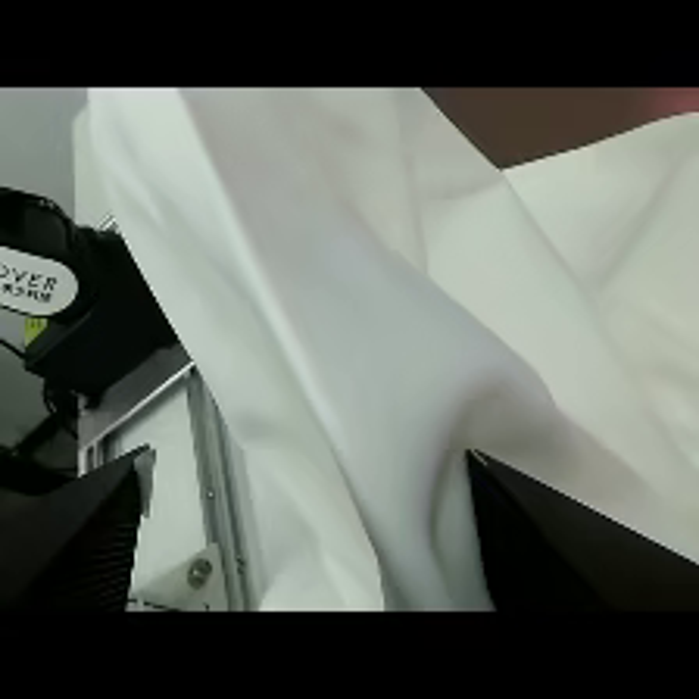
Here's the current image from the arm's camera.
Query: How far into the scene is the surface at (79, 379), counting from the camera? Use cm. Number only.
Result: 64.8
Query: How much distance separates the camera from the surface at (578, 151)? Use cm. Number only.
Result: 44.5
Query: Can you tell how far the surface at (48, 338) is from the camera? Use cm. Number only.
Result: 61.2
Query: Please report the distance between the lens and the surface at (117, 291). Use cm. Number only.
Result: 60.8
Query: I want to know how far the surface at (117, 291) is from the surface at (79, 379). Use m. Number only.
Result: 0.095
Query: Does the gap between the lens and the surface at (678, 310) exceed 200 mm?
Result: Yes
